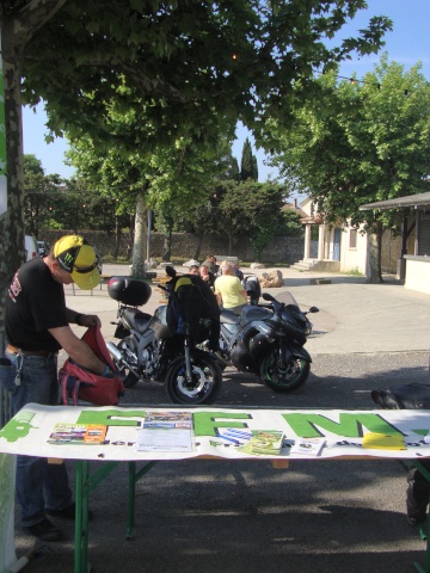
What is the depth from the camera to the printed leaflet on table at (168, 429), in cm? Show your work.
Edges: (137, 431), (193, 431)
Actual span across the line of sight ≈ 30.7 cm
Span in the image = 193 - 137 = 56 px
Focal length ≈ 640 px
Depth = focal length * actual span / span in the image = 640 * 30.7 / 56 = 350.9 cm
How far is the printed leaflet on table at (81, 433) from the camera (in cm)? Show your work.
Edges: (50, 433), (106, 435)
Actual span across the line of sight ≈ 30.4 cm
Span in the image = sqrt((106 - 50)^2 + (435 - 433)^2) = 56 px
Depth = focal length * actual span / span in the image = 640 * 30.4 / 56 = 347.4 cm
